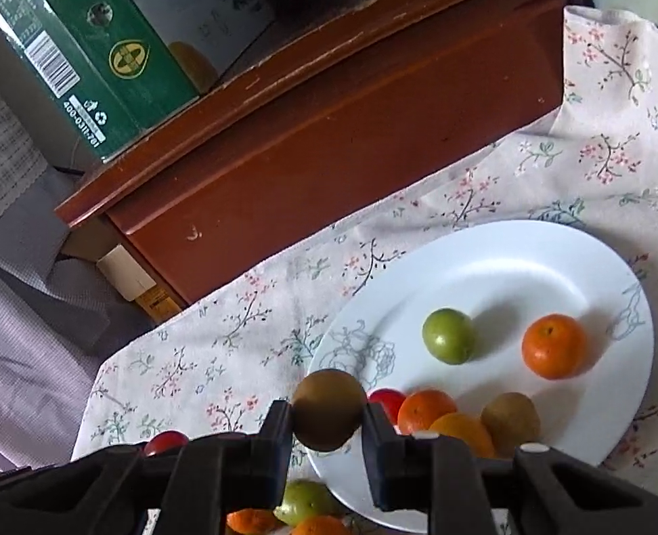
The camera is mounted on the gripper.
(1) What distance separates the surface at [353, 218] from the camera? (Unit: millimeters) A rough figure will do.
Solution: 424
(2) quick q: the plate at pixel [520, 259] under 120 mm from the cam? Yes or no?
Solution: No
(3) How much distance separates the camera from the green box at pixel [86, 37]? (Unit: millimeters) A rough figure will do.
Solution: 318
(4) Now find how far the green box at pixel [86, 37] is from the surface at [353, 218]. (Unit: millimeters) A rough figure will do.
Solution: 262
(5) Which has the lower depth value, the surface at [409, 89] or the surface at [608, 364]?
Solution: surface at [608, 364]
